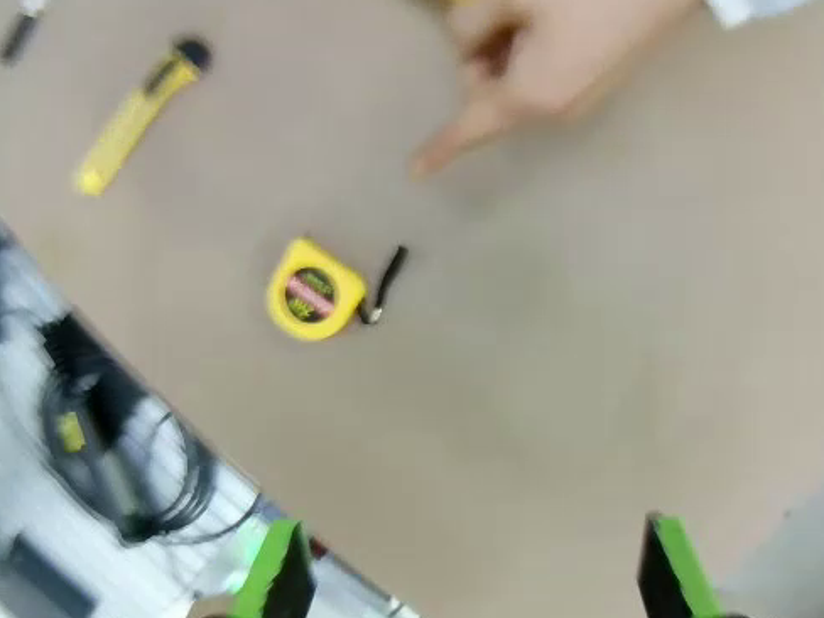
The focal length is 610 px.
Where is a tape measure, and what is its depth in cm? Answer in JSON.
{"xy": [313, 292], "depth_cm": 40.3}
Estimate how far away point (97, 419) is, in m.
0.572
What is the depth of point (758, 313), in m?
0.421
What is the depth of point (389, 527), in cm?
46.0
